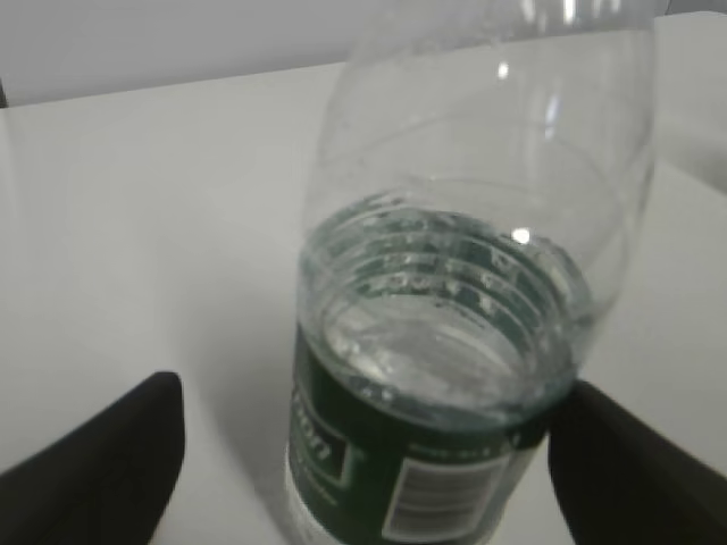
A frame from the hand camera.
Say the depth of point (314,380). Use cm. Number only. Answer: 10.5
Measure how far point (583,128) and point (554,158) are from each other. Use cm. Number only. Answer: 5.9
Depth reading at point (136,100) (cm)? Number only. Answer: 36.7
depth of point (583,128)
Use cm. Number only. Answer: 40.2
Please give distance of point (431,148) from point (641,153). Use cm. Number only. Answer: 14.3
Determine whether point (319,123) is located at a distance greater than 80 cm from the camera. (Y/N) Answer: N.
distance camera point (431,148)
Use cm. Number only. Answer: 35.4
Point (641,153) is less than 22 cm from camera, true? (Y/N) Answer: N.
